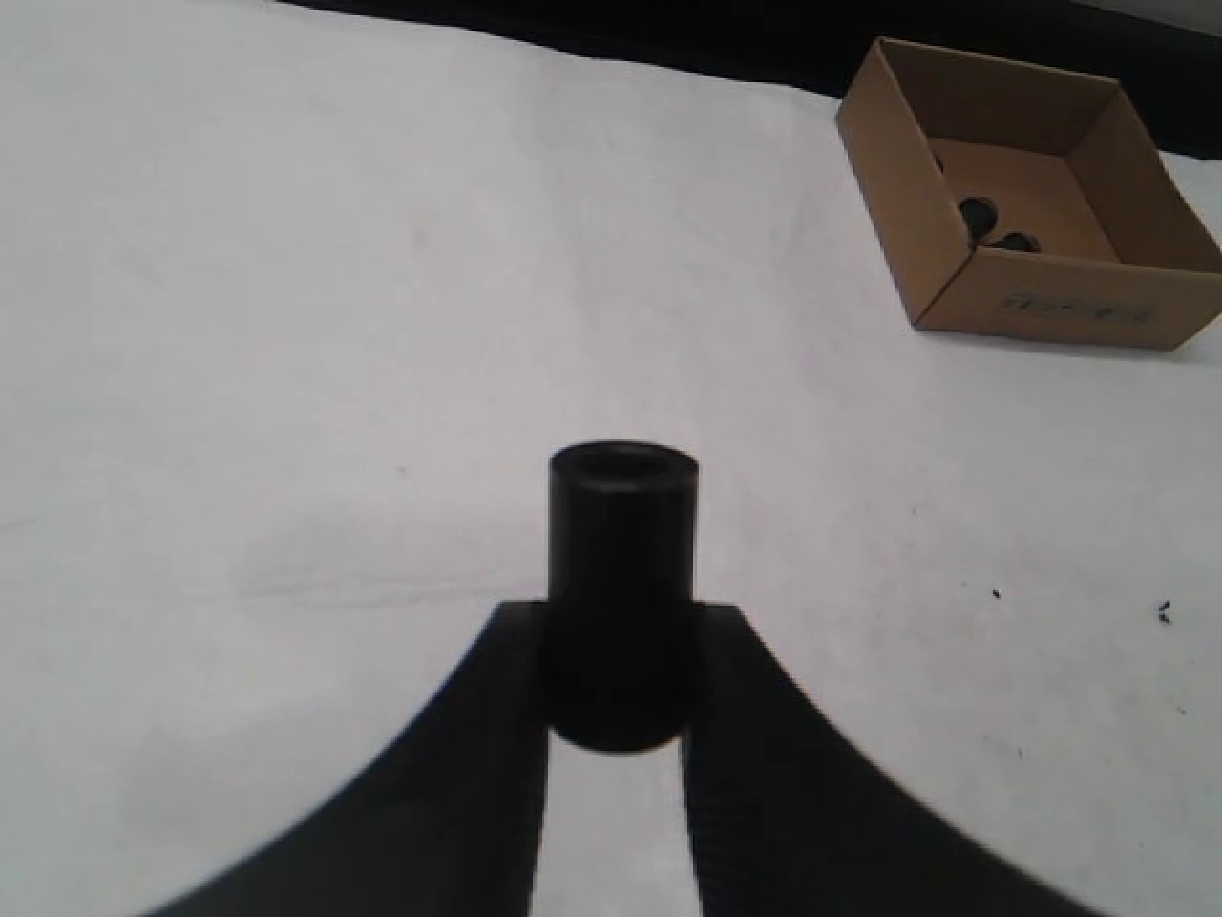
the black sleeve @ [619, 572] long side: 3.9 centimeters
width of the black sleeve @ [619, 572]: 1.7 centimeters
the box @ [1032, 304] depth: 41.7 centimeters
distance the black sleeve @ [619, 572] to the box @ [1032, 304]: 36.5 centimeters
